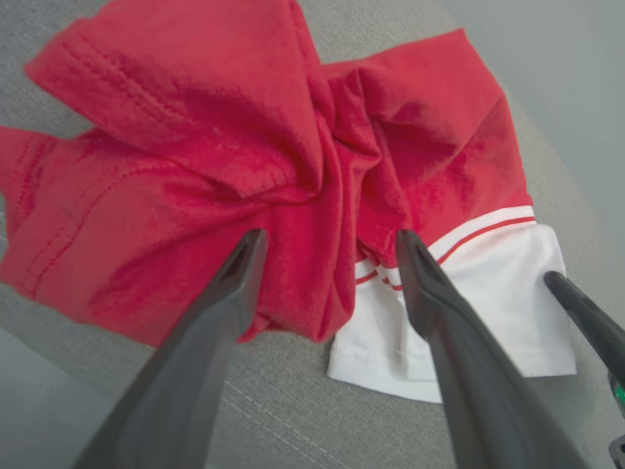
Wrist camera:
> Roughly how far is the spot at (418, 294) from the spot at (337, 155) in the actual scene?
~0.060 m
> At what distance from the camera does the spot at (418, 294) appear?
~0.082 m
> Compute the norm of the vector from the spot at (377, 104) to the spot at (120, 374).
~0.155 m
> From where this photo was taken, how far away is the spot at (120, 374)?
~0.143 m
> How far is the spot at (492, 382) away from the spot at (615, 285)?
~0.451 m
